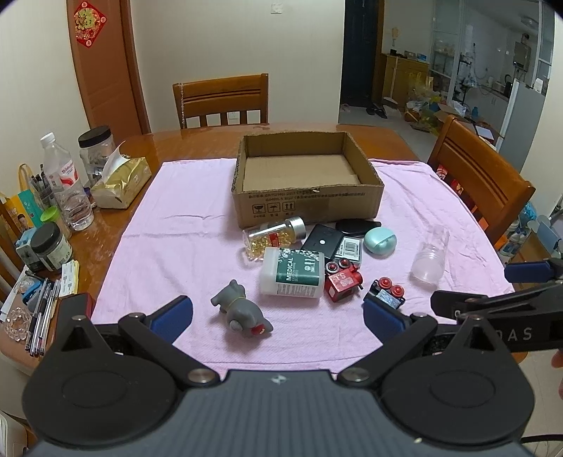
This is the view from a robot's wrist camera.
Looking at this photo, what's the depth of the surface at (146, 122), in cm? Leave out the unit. 203.3
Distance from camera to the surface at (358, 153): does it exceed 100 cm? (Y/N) N.
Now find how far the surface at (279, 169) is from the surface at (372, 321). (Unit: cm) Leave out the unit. 47.6
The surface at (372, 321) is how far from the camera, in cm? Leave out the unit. 12.3
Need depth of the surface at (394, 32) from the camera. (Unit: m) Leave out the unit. 2.678
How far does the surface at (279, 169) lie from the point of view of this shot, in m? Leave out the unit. 0.558
